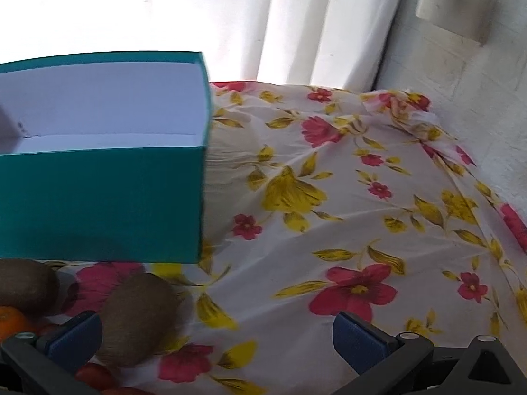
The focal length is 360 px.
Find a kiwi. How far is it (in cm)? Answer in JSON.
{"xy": [138, 313], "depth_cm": 21.6}
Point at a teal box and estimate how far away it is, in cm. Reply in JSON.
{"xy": [75, 157], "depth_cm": 20.6}
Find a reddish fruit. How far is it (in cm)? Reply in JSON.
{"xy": [96, 375], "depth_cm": 19.9}
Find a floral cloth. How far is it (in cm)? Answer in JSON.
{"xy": [341, 200], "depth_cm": 36.5}
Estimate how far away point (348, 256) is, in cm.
30.5
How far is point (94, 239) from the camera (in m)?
0.261
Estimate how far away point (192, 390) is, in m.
0.215
